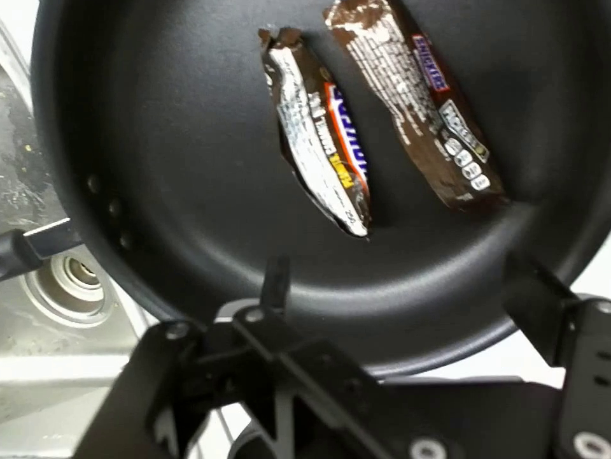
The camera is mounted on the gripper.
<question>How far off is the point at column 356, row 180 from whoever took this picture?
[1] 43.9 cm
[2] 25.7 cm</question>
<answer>2</answer>
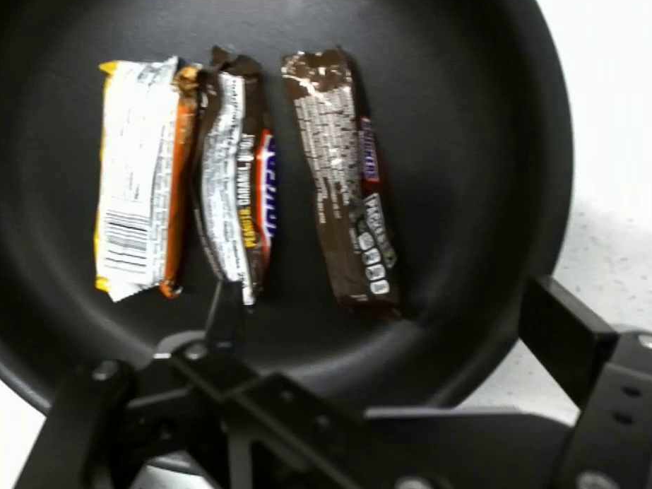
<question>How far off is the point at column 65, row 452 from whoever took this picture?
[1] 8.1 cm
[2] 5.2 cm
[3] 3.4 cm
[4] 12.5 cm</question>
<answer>1</answer>
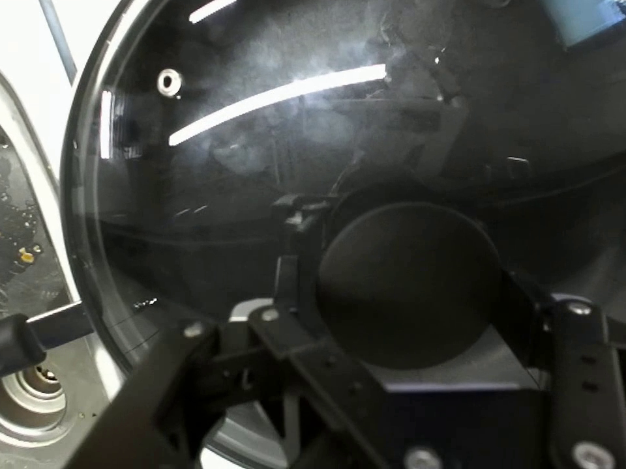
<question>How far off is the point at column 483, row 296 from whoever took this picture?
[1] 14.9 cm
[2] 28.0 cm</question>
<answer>1</answer>
